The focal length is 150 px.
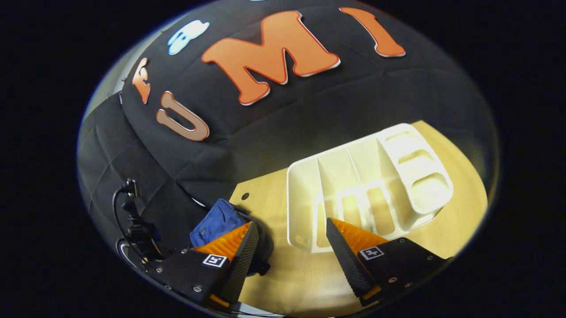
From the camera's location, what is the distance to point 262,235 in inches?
16.75

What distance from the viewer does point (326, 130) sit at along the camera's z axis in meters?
0.56

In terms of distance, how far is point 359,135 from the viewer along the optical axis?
1.848 feet

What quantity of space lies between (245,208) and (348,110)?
2.249 ft

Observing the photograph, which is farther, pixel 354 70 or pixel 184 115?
pixel 184 115

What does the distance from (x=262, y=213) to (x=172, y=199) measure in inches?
24.71

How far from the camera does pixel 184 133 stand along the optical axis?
57.9 centimetres

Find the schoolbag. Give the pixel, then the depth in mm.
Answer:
(216, 221), 485 mm

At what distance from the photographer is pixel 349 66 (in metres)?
0.32

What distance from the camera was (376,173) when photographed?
373mm

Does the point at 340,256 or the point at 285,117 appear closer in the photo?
the point at 340,256

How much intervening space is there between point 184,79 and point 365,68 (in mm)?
674

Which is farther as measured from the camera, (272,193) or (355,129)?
(272,193)

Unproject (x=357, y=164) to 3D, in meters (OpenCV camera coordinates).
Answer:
(0.212, 0.010, 0.368)

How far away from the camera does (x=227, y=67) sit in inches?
13.54

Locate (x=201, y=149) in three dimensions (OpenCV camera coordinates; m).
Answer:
(-0.436, -0.075, 0.659)

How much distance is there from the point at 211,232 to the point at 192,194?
54.9cm

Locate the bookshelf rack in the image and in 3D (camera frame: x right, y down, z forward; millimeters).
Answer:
(367, 176), at (265, 53, 388)

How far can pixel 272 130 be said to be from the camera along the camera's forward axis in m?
0.57
